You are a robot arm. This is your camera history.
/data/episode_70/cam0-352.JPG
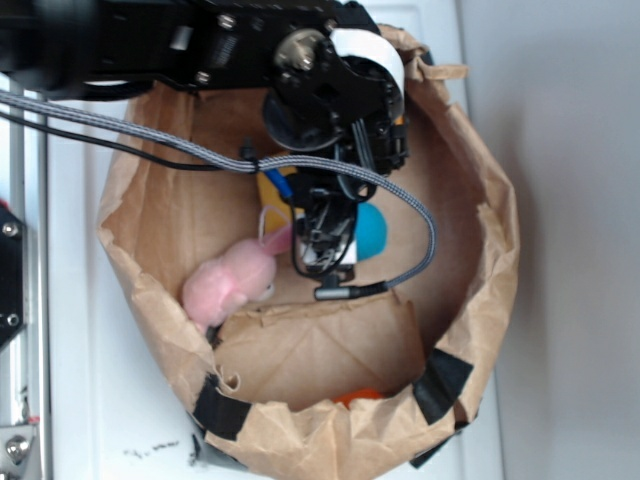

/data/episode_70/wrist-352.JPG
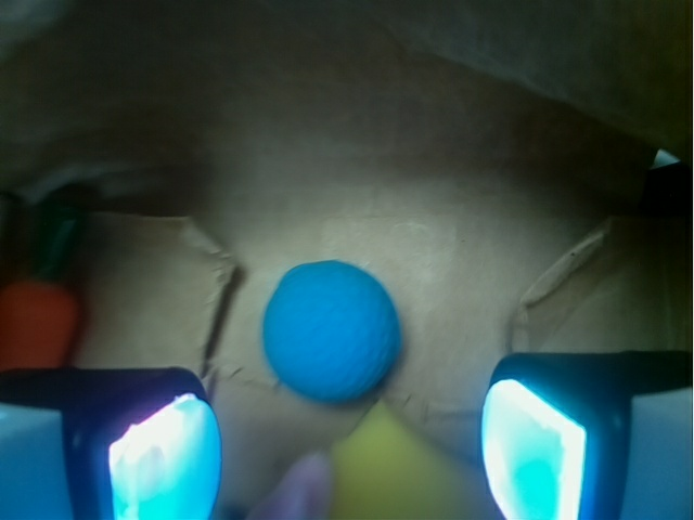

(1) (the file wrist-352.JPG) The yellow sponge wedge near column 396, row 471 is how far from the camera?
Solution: 9.1 centimeters
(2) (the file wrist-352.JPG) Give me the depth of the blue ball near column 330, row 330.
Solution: 9.5 centimeters
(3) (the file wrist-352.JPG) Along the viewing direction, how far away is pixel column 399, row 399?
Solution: 11.9 centimeters
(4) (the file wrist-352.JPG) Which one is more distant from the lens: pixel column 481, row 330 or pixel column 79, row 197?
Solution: pixel column 79, row 197
